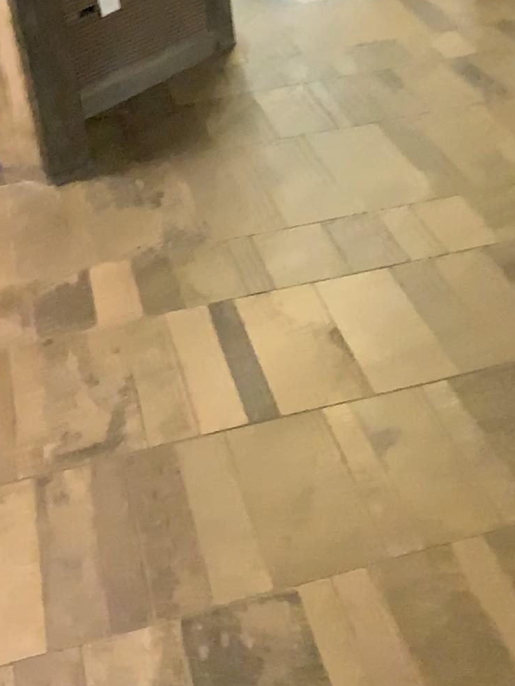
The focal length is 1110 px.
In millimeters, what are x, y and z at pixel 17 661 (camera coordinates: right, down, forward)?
(-375, 496, 1838)

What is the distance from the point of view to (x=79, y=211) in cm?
322

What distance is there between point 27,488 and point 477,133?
1891 millimetres

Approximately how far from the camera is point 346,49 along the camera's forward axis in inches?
162

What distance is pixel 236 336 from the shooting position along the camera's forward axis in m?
2.57

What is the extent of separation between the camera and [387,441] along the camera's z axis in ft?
7.22

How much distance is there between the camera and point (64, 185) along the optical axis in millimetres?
3374

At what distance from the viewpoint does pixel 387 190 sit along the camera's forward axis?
314 centimetres

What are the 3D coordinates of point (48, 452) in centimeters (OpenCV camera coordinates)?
(-41, 21, 229)

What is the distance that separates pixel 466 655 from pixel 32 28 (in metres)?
2.22

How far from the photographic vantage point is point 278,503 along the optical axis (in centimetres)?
209

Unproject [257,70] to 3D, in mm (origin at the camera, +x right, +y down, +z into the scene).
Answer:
(-3, -999, 4031)

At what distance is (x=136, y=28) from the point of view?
394 cm

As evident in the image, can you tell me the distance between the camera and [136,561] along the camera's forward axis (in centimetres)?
200
